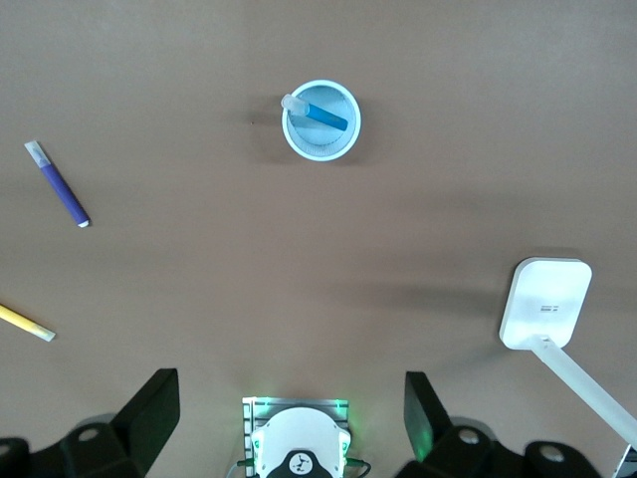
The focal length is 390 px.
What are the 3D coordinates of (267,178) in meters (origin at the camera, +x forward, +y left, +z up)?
(0.558, 0.078, 0.090)

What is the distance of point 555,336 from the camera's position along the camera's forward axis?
639 mm

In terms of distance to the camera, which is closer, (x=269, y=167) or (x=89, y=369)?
(x=269, y=167)

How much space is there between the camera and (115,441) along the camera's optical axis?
106 mm

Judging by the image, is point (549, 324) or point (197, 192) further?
point (549, 324)

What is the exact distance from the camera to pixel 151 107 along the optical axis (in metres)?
0.520

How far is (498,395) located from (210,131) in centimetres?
67.4

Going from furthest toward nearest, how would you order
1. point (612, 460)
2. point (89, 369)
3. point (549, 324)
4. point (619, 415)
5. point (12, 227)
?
point (612, 460)
point (89, 369)
point (549, 324)
point (12, 227)
point (619, 415)

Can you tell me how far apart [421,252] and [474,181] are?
131 millimetres

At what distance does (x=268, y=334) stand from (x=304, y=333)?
0.199 feet

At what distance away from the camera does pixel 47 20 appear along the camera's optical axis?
48.2 centimetres

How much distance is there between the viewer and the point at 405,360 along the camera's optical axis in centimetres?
67.7

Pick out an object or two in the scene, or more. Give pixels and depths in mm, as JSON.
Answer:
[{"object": "blue marker", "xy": [321, 113], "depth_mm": 468}]

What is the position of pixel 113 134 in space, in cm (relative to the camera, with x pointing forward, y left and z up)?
(53.2, 28.8, 14.7)

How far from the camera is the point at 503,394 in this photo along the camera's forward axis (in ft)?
2.319

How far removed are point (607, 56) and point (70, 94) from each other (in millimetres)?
719

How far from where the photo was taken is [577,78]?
515mm

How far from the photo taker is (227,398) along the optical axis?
701mm
